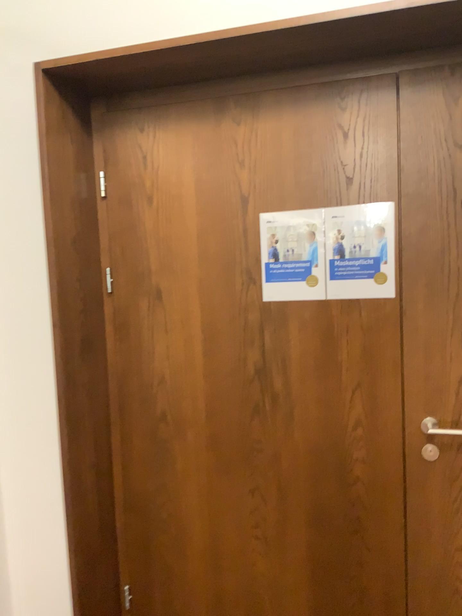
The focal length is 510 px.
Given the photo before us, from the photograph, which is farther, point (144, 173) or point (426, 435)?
point (144, 173)

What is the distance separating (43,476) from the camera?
5.68ft

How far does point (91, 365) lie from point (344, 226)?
996 mm

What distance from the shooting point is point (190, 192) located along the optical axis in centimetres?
177

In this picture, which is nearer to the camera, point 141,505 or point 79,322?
point 79,322

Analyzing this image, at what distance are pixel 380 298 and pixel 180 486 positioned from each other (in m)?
0.99

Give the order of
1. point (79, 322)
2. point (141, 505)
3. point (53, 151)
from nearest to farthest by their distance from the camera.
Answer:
point (53, 151)
point (79, 322)
point (141, 505)

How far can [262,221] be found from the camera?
1.71 metres

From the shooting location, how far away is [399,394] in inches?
64.6

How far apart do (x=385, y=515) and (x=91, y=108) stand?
1715 millimetres

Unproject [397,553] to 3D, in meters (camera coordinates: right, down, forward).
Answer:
(0.56, 0.84, 1.71)

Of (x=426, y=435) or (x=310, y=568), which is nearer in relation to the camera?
(x=426, y=435)

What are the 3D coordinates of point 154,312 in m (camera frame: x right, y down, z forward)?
(-0.27, 0.04, 1.84)

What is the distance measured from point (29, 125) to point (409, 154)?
120 cm

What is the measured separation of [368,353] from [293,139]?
0.74 m

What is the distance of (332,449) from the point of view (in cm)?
172

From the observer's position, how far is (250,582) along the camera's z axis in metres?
1.82

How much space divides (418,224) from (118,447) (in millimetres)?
1352

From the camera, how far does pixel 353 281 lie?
165 centimetres

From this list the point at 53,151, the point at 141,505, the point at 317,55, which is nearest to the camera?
the point at 317,55

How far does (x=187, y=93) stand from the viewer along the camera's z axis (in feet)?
5.81

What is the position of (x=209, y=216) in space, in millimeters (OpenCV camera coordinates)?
(-71, -291, 1755)

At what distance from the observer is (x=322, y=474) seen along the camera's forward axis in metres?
1.74
